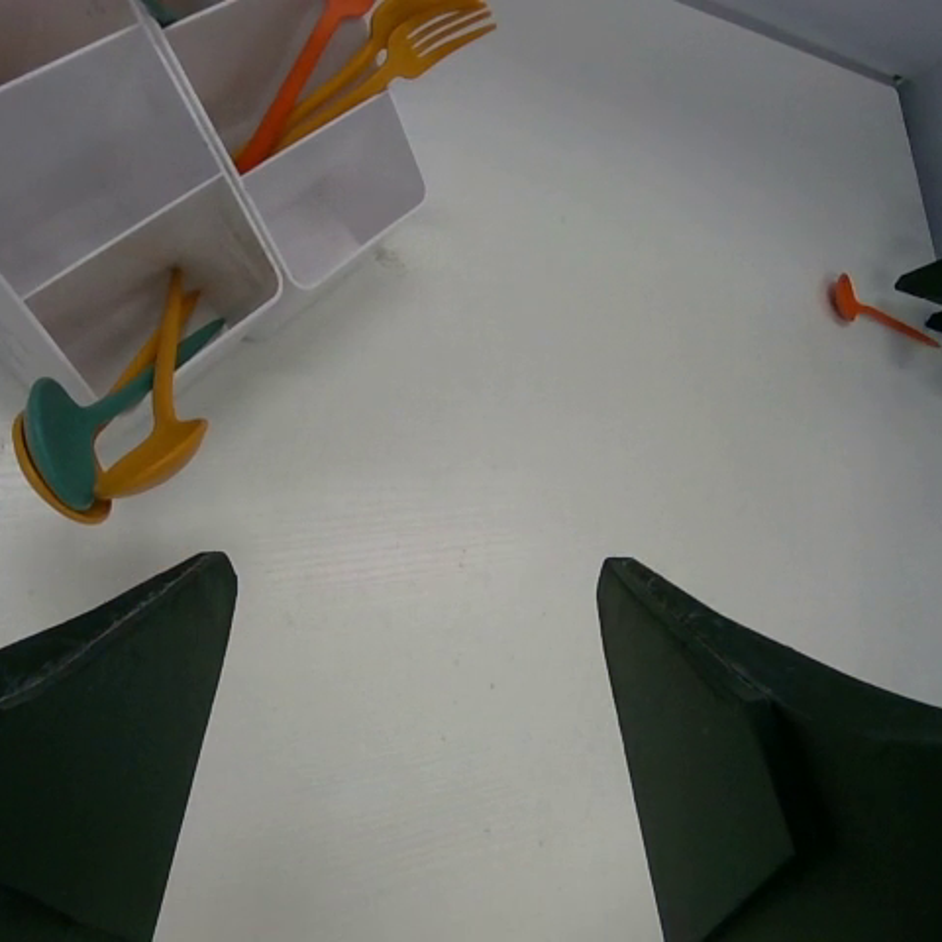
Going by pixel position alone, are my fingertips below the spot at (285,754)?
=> No.
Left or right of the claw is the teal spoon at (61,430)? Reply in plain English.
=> In the photo, the teal spoon at (61,430) is found to the left of the gripper.
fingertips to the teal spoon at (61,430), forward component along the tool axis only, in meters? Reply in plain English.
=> The gripper's remaining advance to be level with the teal spoon at (61,430) is 0.073 meters.
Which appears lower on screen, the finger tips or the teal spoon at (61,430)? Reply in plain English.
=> The finger tips are lower in the photo.
